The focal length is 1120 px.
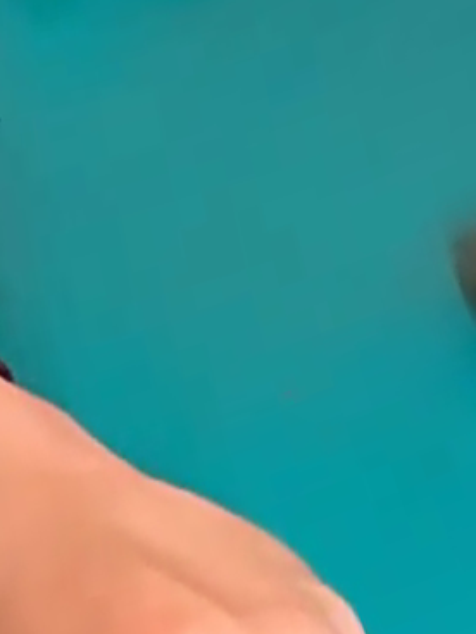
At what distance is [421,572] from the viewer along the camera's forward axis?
0.432 metres

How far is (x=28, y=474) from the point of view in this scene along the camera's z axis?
22.7 centimetres

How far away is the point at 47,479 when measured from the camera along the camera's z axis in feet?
0.744

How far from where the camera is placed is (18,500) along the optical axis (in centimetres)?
22.3
